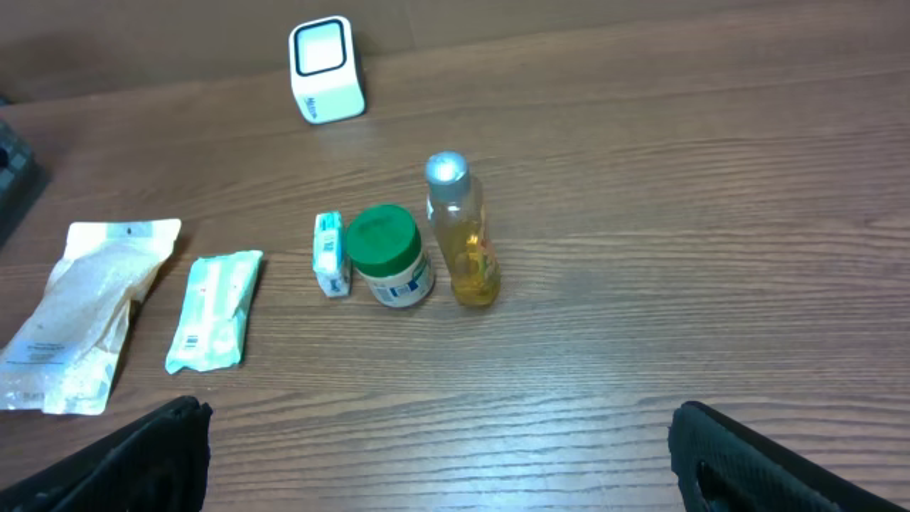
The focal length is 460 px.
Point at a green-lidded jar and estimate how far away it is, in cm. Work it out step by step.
Pixel: (384, 242)
Edges: (366, 209), (414, 303)
Apparent size = √((414 - 366)² + (303 - 209)²) = 106 px
Physical size ≈ 9.9 cm
Distance = focal length × physical size / apparent size = 460 × 9.9 / 106 = 43.0 cm
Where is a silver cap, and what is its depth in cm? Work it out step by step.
Pixel: (447, 172)
Edges: (447, 151), (447, 199)
Apparent size = 199 - 151 = 48 px
Physical size ≈ 3.4 cm
Distance = focal length × physical size / apparent size = 460 × 3.4 / 48 = 32.6 cm
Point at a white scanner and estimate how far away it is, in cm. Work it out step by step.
Pixel: (327, 87)
Edges: (292, 76), (356, 64)
Apparent size = √((356 - 292)² + (76 - 64)²) = 65 px
Physical size ≈ 8.9 cm
Distance = focal length × physical size / apparent size = 460 × 8.9 / 65 = 63.0 cm
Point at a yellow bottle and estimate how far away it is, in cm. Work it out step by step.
Pixel: (457, 212)
Edges: (435, 235), (485, 224)
Apparent size = √((485 - 435)² + (235 - 224)²) = 51 px
Physical size ≈ 4.0 cm
Distance = focal length × physical size / apparent size = 460 × 4.0 / 51 = 36.1 cm
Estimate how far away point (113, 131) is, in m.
0.746
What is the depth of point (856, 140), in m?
0.472
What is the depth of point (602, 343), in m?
0.401
